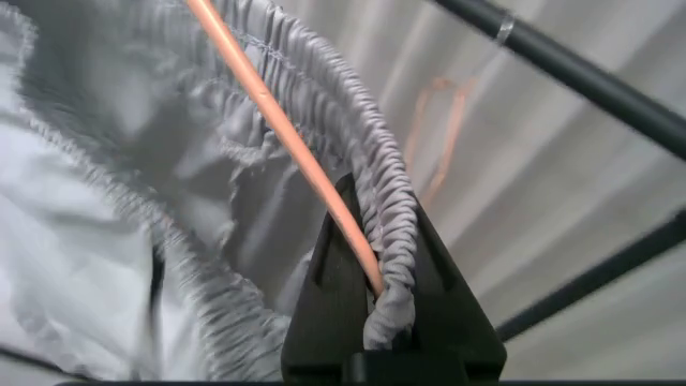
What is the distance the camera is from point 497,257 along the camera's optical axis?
3.490ft

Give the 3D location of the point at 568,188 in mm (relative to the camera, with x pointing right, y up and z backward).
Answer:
(581, 9, -873)

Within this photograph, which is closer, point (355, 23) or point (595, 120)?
point (595, 120)

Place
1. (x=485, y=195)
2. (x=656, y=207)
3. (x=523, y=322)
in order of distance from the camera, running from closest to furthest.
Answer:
(x=523, y=322), (x=656, y=207), (x=485, y=195)

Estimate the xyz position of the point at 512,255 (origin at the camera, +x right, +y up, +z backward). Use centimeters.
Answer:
(51.5, -19.0, -102.7)

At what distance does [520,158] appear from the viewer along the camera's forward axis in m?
0.922

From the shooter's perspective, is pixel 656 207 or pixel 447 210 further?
pixel 447 210

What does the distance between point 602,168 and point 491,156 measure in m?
0.263

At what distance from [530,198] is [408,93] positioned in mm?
466

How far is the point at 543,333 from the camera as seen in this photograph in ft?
3.453

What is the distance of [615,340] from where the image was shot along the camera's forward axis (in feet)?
3.085

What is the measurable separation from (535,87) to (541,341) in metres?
0.776

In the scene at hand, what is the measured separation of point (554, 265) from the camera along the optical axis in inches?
38.15

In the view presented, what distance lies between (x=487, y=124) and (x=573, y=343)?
0.701 m

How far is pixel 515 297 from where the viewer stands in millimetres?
1084

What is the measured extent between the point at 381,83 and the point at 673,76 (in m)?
0.711

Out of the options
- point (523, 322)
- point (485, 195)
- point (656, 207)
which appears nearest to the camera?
point (523, 322)

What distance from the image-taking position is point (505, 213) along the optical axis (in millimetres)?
1006

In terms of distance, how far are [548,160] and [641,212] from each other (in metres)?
0.231

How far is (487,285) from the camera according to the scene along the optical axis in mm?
1126

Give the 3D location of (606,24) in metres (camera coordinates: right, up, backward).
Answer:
(0.553, 0.347, -0.711)

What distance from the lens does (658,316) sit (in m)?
0.849

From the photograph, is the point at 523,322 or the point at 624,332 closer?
the point at 523,322
